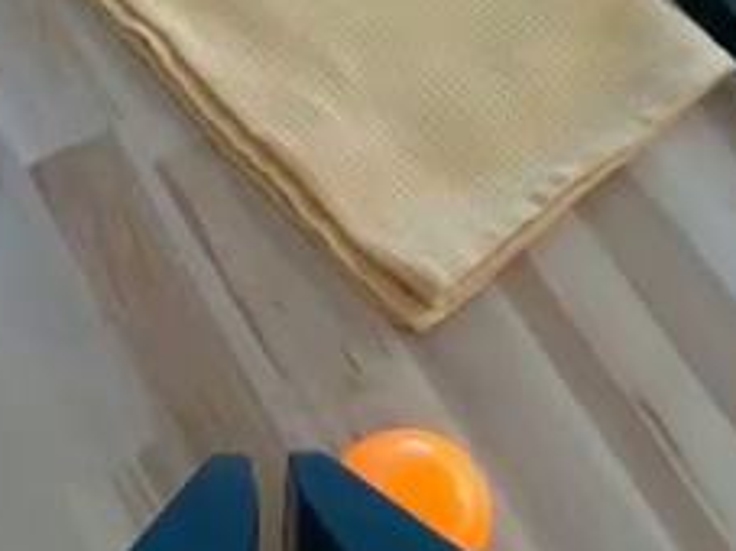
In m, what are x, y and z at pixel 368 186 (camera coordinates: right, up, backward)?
(-0.002, 0.034, -0.421)

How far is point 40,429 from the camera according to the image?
36.1 cm

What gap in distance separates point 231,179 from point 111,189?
4.8cm

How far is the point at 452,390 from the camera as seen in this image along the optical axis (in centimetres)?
40.2

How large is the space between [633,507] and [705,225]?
12.3cm

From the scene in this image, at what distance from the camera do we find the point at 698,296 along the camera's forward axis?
0.440 meters

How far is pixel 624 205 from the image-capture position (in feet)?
1.479

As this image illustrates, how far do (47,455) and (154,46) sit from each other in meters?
0.174

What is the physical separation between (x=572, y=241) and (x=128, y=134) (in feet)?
0.592

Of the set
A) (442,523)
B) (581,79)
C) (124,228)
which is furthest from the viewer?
(581,79)

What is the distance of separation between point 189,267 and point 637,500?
0.600 ft

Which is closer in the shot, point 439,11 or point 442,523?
point 442,523

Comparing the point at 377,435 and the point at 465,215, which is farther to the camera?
the point at 465,215

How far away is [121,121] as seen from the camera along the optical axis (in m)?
0.419

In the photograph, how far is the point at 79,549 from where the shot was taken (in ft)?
1.138

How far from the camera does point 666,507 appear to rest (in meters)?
0.401

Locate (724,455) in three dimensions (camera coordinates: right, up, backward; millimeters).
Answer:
(127, -67, -414)

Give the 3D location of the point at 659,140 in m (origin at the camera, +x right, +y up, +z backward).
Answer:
(0.116, 0.055, -0.467)

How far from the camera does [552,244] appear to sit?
436mm

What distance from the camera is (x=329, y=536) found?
0.085 metres

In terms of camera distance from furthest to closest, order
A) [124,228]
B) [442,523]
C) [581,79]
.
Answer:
1. [581,79]
2. [124,228]
3. [442,523]

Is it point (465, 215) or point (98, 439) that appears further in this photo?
point (465, 215)

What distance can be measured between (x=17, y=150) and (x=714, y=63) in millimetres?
293
